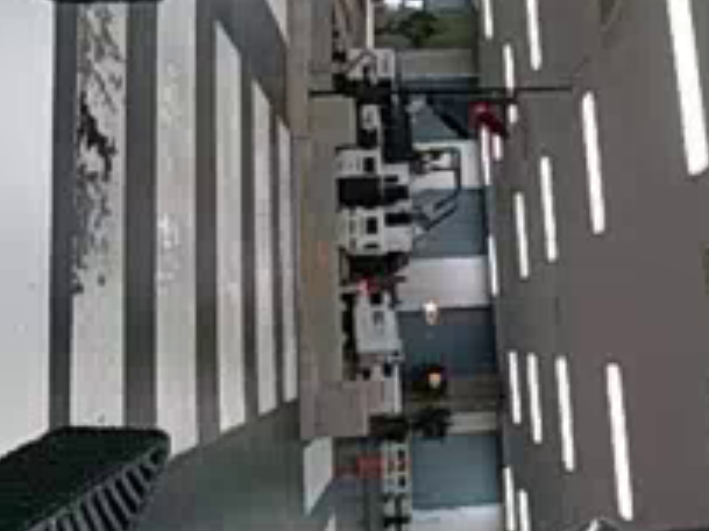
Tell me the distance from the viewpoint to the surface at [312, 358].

It's 6.8 meters away.

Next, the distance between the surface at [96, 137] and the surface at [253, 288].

Best guess: 2.3 meters.

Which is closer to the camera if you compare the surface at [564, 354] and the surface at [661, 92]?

Going with the surface at [661, 92].

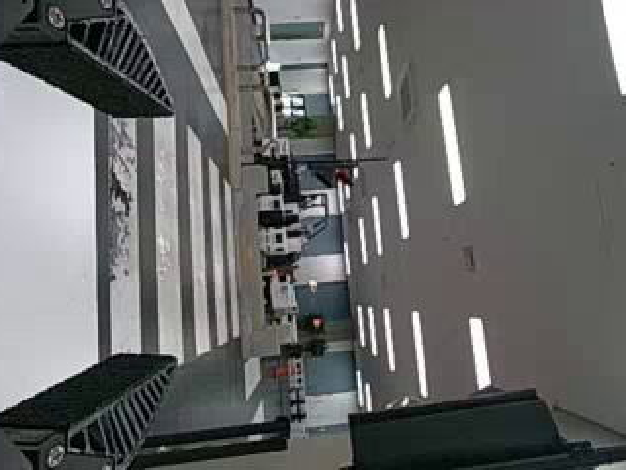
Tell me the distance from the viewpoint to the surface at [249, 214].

It's 7.4 meters away.

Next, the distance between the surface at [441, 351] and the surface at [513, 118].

Best guess: 3.2 meters.

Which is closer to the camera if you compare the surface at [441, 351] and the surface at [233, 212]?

Going with the surface at [441, 351].

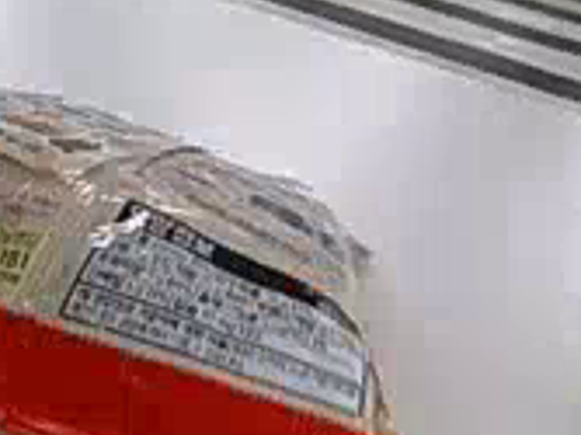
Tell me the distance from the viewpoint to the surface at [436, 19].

It's 4.3 meters away.

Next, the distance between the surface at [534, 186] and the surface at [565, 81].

Best guess: 3.5 meters.

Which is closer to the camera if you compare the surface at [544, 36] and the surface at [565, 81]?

Going with the surface at [565, 81].

